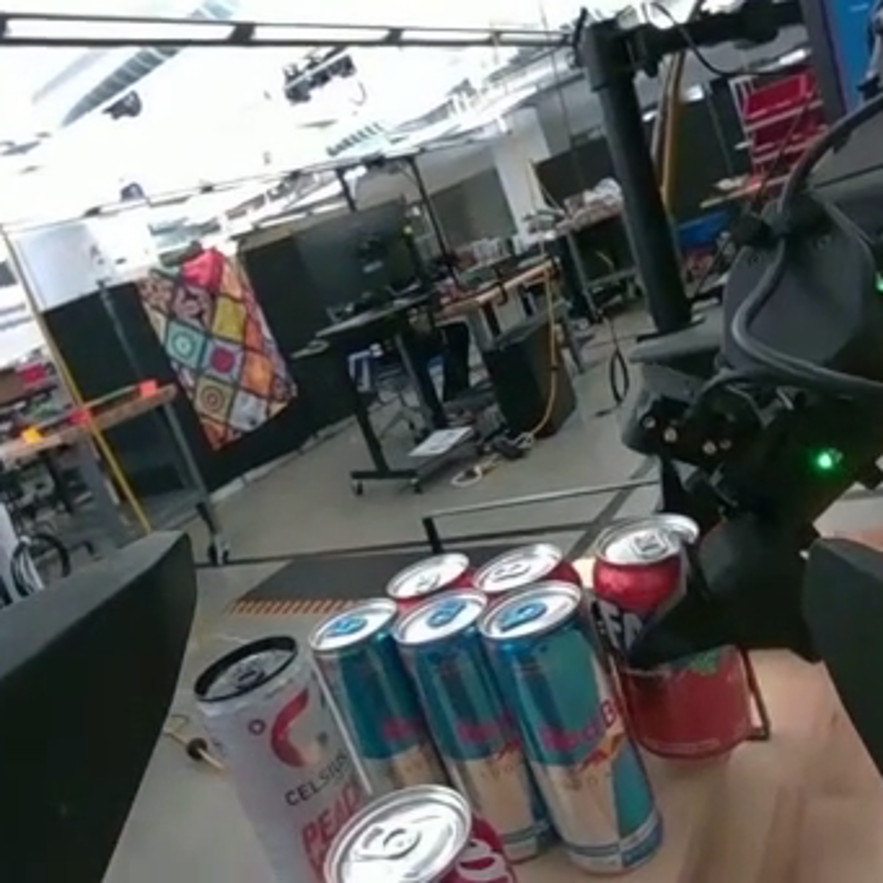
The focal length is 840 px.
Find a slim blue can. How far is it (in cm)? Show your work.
Location: (542, 659)
Edge pixels: (525, 749), (623, 714)
Apparent size = sqrt((623 - 525)^2 + (749 - 714)^2) = 104 px
Real size ≈ 4.9 cm
Distance = focal length * real size / apparent size = 840 * 4.9 / 104 = 39.6 cm
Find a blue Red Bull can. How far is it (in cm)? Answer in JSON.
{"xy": [467, 715], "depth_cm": 41.6}
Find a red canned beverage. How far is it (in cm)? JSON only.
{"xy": [415, 840], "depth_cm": 29.0}
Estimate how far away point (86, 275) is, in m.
5.45
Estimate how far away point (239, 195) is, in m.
5.77
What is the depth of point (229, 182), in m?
5.61
